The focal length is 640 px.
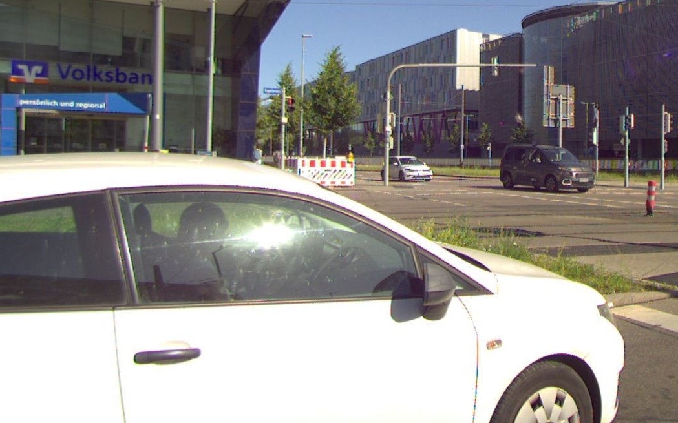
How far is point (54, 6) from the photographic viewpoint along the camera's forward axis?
3219 cm

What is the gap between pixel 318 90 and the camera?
3589cm

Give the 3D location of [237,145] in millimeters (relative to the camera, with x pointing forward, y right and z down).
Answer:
(34956, -5196, -3444)

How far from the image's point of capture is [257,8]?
27804 mm

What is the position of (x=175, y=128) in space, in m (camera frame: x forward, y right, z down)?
(38.59, -9.23, -4.72)

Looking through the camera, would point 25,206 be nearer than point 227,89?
Yes

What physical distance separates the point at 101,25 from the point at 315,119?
37.0 ft

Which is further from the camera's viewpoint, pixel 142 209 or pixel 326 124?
pixel 326 124

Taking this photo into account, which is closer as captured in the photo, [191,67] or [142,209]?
[142,209]

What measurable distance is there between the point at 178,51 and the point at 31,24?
26.1ft

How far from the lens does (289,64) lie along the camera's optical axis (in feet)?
149

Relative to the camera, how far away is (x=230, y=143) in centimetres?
3499

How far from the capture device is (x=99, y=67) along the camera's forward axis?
32.7 m

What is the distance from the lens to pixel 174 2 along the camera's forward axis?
109 ft

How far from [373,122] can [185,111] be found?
591 inches

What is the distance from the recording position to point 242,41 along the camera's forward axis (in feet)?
104

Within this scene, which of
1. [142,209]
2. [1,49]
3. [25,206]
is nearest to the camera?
[25,206]

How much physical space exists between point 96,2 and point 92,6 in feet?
0.92

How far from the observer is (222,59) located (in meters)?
38.2

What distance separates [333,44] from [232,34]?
5.54 m

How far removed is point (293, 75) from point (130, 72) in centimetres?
1445

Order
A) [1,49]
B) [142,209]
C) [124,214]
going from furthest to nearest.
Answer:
[1,49], [124,214], [142,209]

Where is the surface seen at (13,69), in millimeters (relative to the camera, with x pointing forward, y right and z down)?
(31503, -14603, -6368)
